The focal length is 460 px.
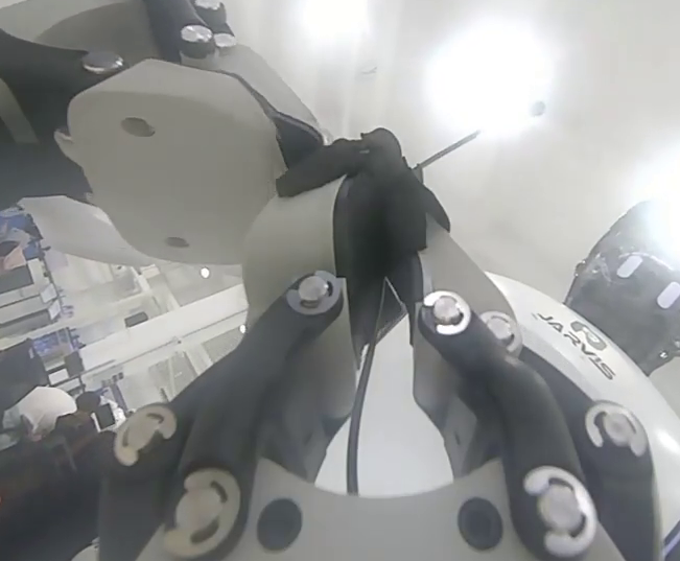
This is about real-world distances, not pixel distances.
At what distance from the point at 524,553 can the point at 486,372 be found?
0.03 meters

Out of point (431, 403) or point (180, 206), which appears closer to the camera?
point (431, 403)

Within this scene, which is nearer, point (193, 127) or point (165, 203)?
point (193, 127)

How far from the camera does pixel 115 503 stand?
7.8 centimetres

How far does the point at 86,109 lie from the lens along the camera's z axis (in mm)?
100

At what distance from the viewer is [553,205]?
403.1 cm

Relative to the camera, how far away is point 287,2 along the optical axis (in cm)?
491.7

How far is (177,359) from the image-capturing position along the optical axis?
583.8cm

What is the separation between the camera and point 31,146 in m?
0.12

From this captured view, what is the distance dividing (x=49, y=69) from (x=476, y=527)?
11.6cm

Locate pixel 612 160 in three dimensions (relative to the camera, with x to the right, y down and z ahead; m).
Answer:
(2.275, -1.003, 3.514)

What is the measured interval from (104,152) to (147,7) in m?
0.05

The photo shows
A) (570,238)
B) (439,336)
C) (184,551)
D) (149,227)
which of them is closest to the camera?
(184,551)

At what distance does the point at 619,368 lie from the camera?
365 mm

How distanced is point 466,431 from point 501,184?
15.093ft

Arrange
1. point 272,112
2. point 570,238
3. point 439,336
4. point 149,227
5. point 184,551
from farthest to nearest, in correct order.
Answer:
point 570,238 > point 149,227 > point 272,112 > point 439,336 > point 184,551

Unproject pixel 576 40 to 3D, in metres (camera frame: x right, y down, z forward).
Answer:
(1.902, -1.930, 3.252)

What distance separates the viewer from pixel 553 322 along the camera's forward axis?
0.39m

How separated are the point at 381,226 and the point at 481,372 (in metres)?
0.05

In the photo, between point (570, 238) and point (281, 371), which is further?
point (570, 238)

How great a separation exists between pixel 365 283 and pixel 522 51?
4285 mm

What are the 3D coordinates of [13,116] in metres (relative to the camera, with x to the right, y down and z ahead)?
(-0.073, -0.039, 0.109)

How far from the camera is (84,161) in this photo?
0.11m
